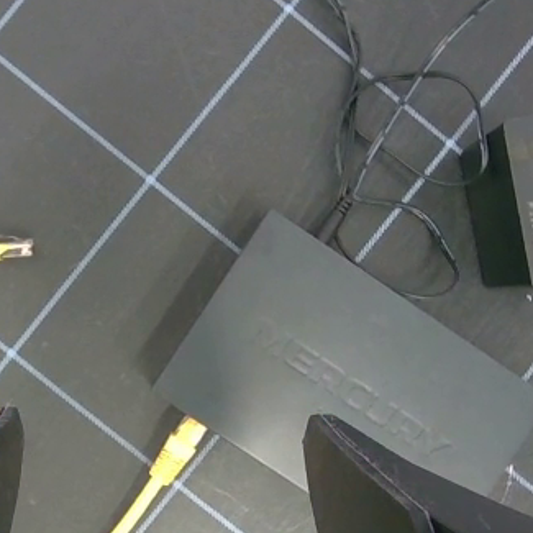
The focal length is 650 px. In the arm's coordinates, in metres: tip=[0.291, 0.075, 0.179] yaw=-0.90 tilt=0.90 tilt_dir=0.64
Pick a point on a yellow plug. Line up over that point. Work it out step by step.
Yellow plug: at (182, 443)
Where the gripper would land: (155, 395)
Error right in the picture: about 0.013 m
Error up in the picture: about -0.023 m
Picture right, in the arm's axes = (cos(yaw), sin(yaw)) = (cos(-0.90), sin(-0.90)) = (0.622, -0.783)
Picture up, in the arm's axes = (-sin(yaw), cos(yaw)) = (0.783, 0.622)
Move = error right * picture right + error up * picture up = 0.013 * (0.622, -0.783) + (-0.023) * (0.783, 0.622) = (-0.010, -0.024) m
New position = tip + move = (0.291, 0.075) + (-0.010, -0.024) = (0.281, 0.051) m
Distance to move = sqrt((-0.010)^2 + (-0.024)^2) = 0.026 m
Lined up to begin with (within 0.02 m)? 0.026 >= 0.02, so no
